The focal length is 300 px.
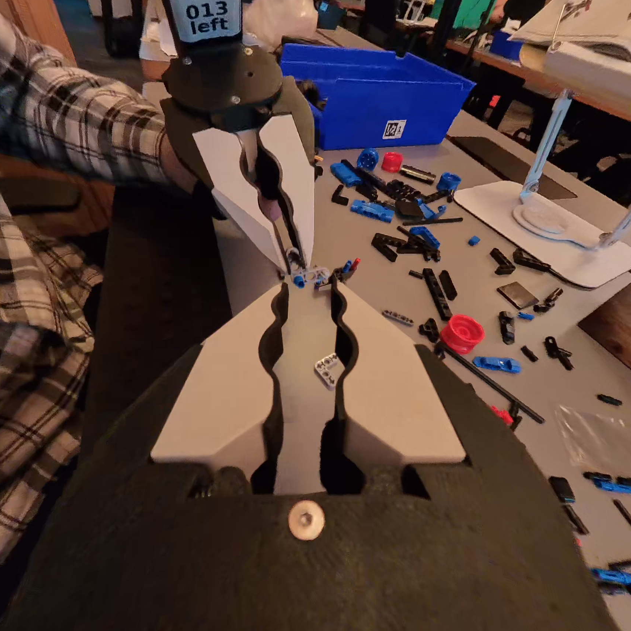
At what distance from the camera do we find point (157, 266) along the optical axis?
25.9 centimetres

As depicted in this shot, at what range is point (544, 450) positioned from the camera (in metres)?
0.224

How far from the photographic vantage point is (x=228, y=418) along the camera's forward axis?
0.230ft

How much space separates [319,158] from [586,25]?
31.8 centimetres

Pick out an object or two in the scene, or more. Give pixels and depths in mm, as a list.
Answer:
- blue pin [300, 284]: 176 mm
- grey L-shaped beam [326, 370]: 236 mm
- red wheel [461, 334]: 269 mm
- blue bin [370, 93]: 457 mm

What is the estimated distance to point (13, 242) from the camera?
0.218 m

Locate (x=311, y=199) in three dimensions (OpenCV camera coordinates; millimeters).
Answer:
(-3, -69, 177)

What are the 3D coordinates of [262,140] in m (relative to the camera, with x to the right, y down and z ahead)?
(-0.033, -0.108, 0.182)

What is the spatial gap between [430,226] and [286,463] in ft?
1.126

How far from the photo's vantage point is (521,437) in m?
0.228

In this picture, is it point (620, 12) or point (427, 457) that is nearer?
point (427, 457)

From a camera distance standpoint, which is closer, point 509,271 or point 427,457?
point 427,457

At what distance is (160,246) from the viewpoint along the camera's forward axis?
10.83 inches

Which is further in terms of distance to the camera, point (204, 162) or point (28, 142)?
point (28, 142)

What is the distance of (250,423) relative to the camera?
0.069 metres

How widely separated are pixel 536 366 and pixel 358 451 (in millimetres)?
275

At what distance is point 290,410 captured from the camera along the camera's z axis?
21.6 cm

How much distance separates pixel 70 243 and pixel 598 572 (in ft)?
1.896
